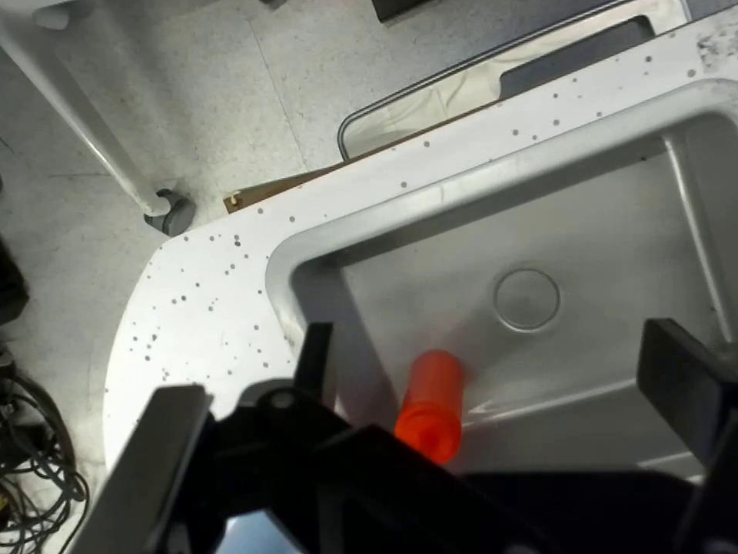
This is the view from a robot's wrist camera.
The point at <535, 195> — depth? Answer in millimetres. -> 326mm
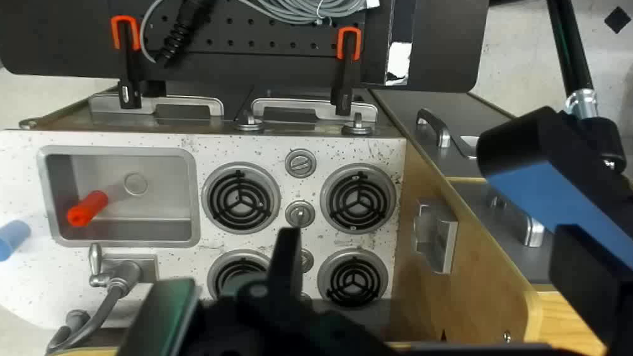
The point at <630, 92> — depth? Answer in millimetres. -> 1287mm
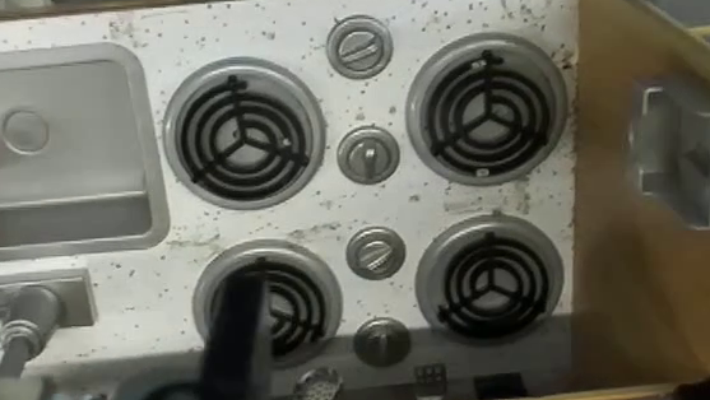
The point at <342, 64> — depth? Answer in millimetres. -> 740mm
